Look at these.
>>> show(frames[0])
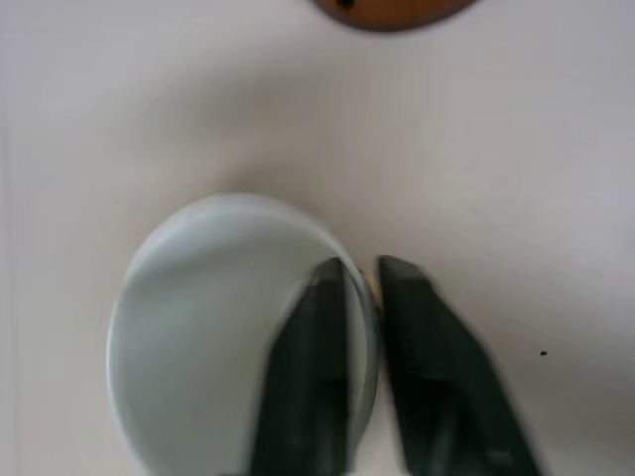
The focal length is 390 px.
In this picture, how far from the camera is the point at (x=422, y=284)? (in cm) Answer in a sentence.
It's 7.9 centimeters away.
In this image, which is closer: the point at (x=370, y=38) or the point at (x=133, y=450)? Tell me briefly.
The point at (x=133, y=450), by the look of it.
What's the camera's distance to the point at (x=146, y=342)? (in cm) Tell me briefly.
10.7 centimeters or so.
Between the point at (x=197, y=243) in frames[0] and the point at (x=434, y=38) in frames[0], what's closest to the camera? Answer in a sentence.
The point at (x=197, y=243) in frames[0] is closer to the camera.
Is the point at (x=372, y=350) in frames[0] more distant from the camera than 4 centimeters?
Yes.
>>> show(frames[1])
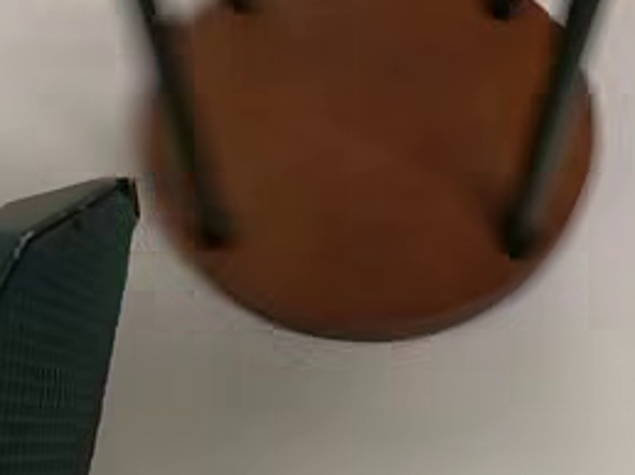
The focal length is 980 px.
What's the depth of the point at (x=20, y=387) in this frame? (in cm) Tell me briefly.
Looks like 7.5 centimeters.
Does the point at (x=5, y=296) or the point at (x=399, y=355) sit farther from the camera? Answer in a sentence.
The farther one is the point at (x=399, y=355).
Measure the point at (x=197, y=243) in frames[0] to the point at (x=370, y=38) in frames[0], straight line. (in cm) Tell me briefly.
Looks like 11.7 centimeters.
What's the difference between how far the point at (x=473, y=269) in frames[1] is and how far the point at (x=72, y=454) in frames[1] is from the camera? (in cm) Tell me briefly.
Close to 11.1 centimeters.
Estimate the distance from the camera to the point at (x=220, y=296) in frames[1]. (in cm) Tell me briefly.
Roughly 20.3 centimeters from the viewpoint.
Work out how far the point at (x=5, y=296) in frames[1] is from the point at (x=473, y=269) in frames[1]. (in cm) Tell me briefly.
approx 13.6 centimeters
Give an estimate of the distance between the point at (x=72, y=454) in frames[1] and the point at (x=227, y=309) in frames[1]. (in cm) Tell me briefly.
Approximately 11.5 centimeters.
